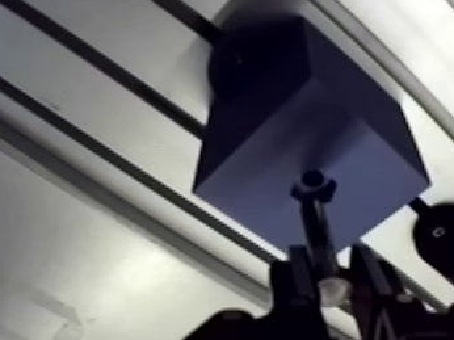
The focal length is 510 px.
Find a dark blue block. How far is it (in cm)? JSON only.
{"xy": [306, 117], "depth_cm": 18.9}
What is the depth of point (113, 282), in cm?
35.2
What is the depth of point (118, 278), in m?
0.348
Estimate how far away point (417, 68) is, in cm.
24.2
